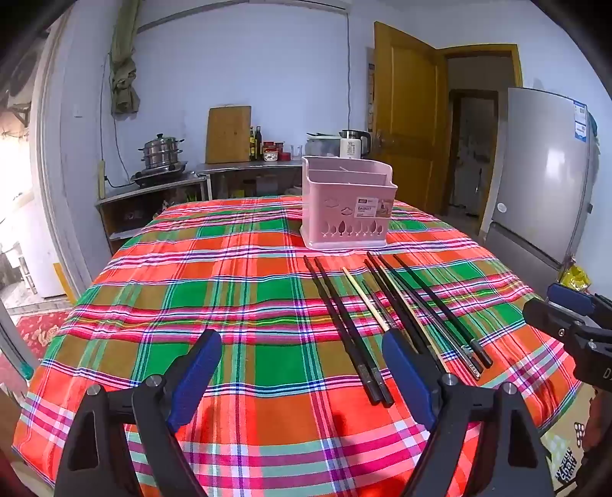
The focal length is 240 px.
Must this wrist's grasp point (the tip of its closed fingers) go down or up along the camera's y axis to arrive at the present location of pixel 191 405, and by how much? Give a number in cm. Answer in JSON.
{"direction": "down", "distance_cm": 1.7}

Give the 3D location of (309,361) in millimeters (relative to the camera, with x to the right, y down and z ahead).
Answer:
(5, 83, 197)

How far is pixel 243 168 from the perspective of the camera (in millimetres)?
1250

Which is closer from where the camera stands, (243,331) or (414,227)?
(243,331)

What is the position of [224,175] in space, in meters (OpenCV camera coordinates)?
(-0.553, -0.643, 1.492)

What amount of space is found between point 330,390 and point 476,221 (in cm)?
402.3

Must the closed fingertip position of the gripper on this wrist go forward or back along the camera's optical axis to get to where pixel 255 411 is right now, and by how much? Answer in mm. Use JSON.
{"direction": "forward", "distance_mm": 20}

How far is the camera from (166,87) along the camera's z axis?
112.8 centimetres

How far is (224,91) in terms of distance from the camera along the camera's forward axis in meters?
1.309

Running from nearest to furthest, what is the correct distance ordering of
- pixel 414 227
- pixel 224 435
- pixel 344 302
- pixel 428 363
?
pixel 428 363 → pixel 224 435 → pixel 344 302 → pixel 414 227

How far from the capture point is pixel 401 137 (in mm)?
1514

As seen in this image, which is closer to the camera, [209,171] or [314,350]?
[314,350]

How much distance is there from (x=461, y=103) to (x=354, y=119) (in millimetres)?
2344

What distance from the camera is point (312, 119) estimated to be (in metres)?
1.602

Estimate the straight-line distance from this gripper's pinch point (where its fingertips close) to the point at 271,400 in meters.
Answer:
0.079

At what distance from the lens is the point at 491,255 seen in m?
0.369

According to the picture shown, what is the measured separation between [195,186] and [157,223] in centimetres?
90.4

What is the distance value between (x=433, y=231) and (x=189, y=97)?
180.2 centimetres

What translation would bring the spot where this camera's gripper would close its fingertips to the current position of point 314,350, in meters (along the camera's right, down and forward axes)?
(0.010, 0.042, 0.078)

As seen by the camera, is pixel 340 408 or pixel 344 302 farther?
pixel 344 302

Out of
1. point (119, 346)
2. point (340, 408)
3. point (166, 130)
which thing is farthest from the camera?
point (166, 130)

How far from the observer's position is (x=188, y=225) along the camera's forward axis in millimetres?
456

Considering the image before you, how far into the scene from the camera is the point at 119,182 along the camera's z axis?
1.228 meters

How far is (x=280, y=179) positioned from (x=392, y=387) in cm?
174.5

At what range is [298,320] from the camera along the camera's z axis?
24.1 centimetres

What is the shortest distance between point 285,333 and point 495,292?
1.079 ft

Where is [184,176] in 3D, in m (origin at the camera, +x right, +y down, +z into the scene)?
(-0.699, -0.530, 1.179)
